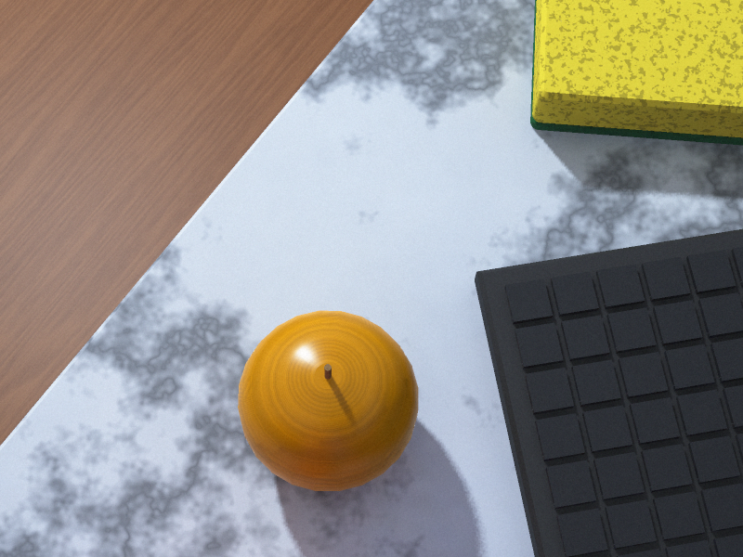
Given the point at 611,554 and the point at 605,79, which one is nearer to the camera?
the point at 611,554

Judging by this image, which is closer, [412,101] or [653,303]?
[653,303]

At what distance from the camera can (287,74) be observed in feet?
4.931

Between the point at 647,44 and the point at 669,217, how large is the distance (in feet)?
0.241

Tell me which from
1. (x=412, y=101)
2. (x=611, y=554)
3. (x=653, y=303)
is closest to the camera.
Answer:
(x=611, y=554)

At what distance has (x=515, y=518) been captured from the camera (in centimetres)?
57.9

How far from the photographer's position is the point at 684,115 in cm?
61.8

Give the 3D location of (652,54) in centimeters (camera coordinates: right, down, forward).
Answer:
(11.7, -9.4, 61.9)

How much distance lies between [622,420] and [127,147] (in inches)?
38.32

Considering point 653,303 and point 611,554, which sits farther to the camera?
point 653,303

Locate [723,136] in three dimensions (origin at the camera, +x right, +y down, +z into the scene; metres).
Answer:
(0.150, -0.061, 0.632)

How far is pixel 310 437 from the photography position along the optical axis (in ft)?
1.741

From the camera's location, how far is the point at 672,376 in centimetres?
58.4

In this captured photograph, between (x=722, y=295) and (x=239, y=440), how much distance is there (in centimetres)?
20.2

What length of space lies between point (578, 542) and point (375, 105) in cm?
20.8

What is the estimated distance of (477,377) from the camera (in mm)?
600

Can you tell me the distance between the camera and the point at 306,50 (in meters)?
1.513

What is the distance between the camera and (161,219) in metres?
1.443

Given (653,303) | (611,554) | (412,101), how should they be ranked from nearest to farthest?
(611,554) → (653,303) → (412,101)

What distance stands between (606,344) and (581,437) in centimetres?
3.9

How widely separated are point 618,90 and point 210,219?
0.178m

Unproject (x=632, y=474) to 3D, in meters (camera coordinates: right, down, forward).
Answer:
(0.100, 0.075, 0.569)

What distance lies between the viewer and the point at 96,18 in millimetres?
1522
